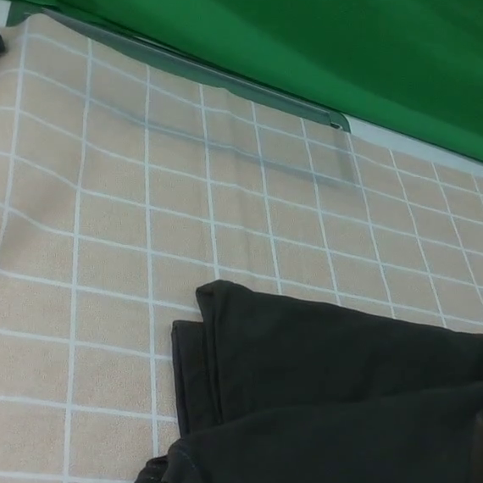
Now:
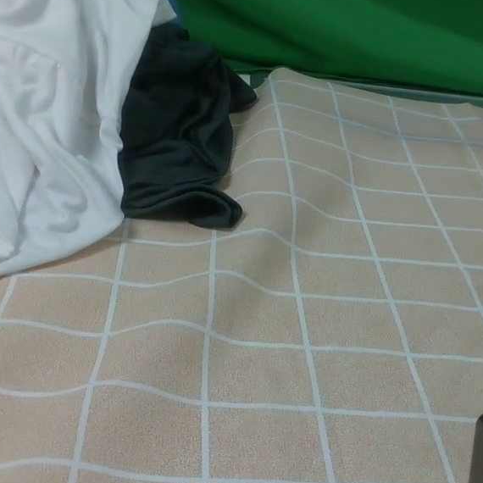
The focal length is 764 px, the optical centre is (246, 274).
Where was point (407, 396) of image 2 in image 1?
[52, 456]
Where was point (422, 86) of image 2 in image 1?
[187, 56]
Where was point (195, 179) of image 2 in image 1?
out of view
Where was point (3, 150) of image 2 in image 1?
out of view
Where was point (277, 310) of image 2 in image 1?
out of view
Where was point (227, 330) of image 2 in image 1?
out of view
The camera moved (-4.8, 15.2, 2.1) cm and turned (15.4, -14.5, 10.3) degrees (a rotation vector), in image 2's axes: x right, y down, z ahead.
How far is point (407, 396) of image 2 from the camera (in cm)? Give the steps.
Match in image 1: (52, 456)
Lens distortion: small
With the camera's turn undone = (52, 456) rotated by (-15.4, 14.5, -10.3) degrees = (297, 703)
Shift in y = 703 - 396 = 307 px
Pixels from centre = 703 - 274 = 429 px
Depth = (focal length * move down - pixels from centre * move ahead) / shift = (764 * 15.2 - 429 * 2.1) / 307 = (11612.8 - 900.9) / 307 = 10711.9 / 307 = 34.9 cm
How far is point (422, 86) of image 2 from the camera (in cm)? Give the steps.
Match in image 1: (187, 56)
Lens distortion: small
With the camera's turn undone = (187, 56) rotated by (-15.4, 14.5, -10.3) degrees = (362, 262)
Shift in y = 262 - 86 = 176 px
Pixels from centre = 262 - 274 = -12 px
Depth = (focal length * move down - pixels from centre * move ahead) / shift = (764 * 15.2 - (-12) * 2.1) / 176 = (11612.8 - (-25.2)) / 176 = 11638 / 176 = 66.1 cm
